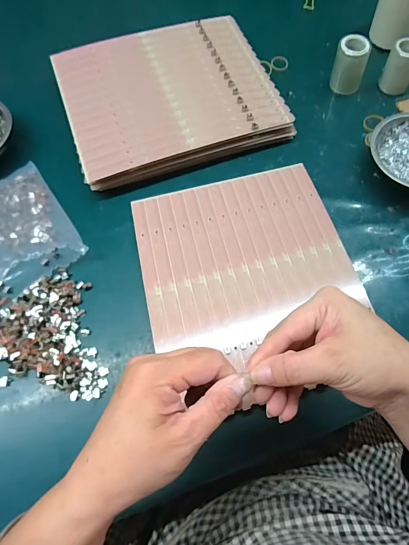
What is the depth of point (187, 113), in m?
0.46
